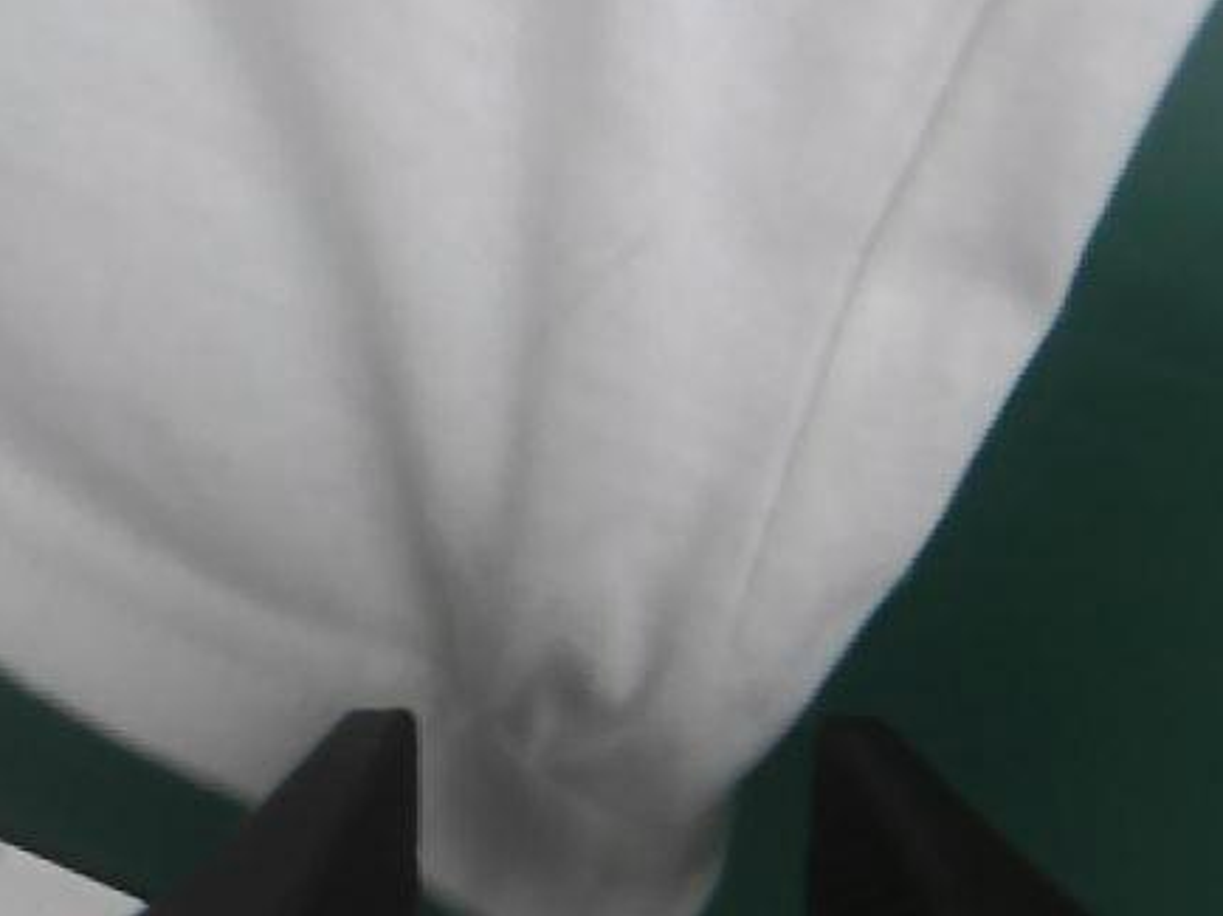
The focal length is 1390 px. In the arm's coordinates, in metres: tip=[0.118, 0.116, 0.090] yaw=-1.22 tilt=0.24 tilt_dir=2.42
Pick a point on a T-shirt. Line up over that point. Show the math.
T-shirt: pixel (407, 260)
Where the gripper would land: (635, 735)
Gap right in the image ≈ -0.022 m
Gap up in the image ≈ 0.044 m
Image right, in the arm's axes = (cos(yaw), sin(yaw)) = (cos(-1.22), sin(-1.22)) = (0.344, -0.939)
Image up, in the arm's axes = (-sin(yaw), cos(yaw)) = (0.939, 0.344)
Move = gap right × image right + gap up × image up = -0.022 × (0.344, -0.939) + 0.044 × (0.939, 0.344) = (0.034, 0.036) m
Target = tip + move = (0.118, 0.116) + (0.034, 0.036) = (0.152, 0.152) m
Length of the move = √(0.034² + 0.036²) = 0.050 m
Lined up before the move (within 0.02 m)? 0.050 ≥ 0.02, so no
